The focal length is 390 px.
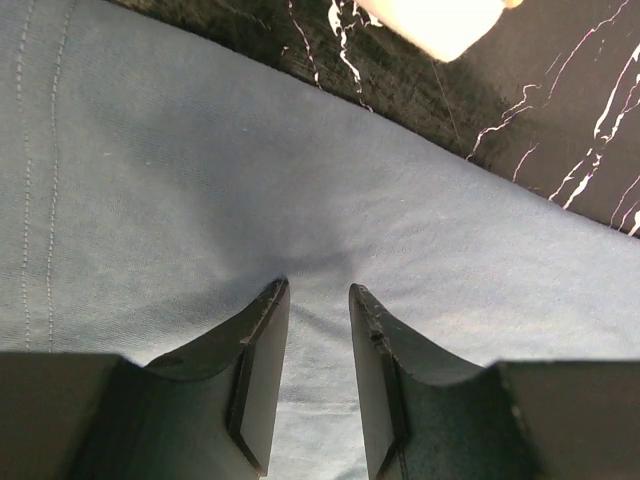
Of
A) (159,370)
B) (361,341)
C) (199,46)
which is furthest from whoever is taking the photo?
(361,341)

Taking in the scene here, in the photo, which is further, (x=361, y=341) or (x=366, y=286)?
(x=366, y=286)

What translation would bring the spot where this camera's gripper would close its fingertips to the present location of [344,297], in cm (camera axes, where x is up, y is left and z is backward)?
(-0.3, -1.2, -1.4)

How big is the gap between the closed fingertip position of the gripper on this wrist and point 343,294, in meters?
0.017

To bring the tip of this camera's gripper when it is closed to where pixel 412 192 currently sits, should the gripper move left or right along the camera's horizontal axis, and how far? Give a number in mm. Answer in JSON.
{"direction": "right", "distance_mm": 37}

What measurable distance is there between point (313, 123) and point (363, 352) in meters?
0.076

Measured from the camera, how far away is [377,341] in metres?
0.096

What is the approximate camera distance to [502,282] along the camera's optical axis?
0.186 m

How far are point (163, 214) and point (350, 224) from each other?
0.216 feet

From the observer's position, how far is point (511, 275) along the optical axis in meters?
0.186

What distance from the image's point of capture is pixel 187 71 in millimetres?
110

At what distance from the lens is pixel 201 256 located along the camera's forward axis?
13.7 centimetres

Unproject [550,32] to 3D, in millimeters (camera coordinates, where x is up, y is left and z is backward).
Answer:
(75, -82, -137)

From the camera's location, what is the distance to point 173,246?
13.2 cm

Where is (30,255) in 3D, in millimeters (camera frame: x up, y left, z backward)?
(-4, 91, -120)

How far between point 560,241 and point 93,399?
0.204 meters

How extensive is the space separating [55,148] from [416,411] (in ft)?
0.379

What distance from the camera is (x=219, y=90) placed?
115 mm

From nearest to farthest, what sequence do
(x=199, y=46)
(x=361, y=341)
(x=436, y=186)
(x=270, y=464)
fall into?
(x=199, y=46) → (x=361, y=341) → (x=436, y=186) → (x=270, y=464)

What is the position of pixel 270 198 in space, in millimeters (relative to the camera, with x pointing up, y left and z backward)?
(16, 18, -134)

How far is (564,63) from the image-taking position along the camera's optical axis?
0.475 feet

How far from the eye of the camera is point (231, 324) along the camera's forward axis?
3.93 inches

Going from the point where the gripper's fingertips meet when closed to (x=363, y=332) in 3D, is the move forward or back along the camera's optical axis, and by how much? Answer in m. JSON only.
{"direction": "back", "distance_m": 0.030}

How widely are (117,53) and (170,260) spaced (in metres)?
0.065

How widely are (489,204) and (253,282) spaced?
103mm

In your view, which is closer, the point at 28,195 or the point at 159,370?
the point at 159,370

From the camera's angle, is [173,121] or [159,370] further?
[173,121]
